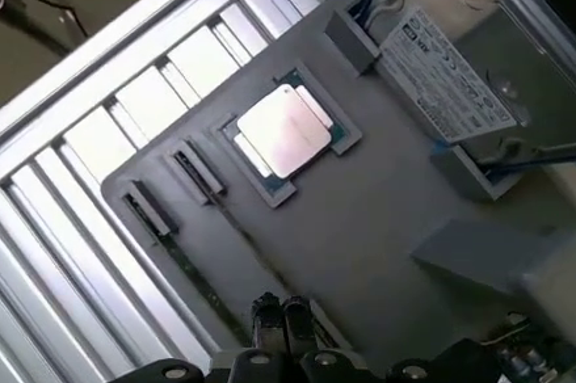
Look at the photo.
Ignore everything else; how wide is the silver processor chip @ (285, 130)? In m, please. Something like 0.049 metres.
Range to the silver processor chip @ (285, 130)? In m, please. Depth: 0.282 metres.
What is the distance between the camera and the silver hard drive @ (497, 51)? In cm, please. I'd say 17.6 centimetres.
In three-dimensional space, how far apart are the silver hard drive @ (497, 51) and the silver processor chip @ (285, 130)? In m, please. It comes to 0.125 metres.
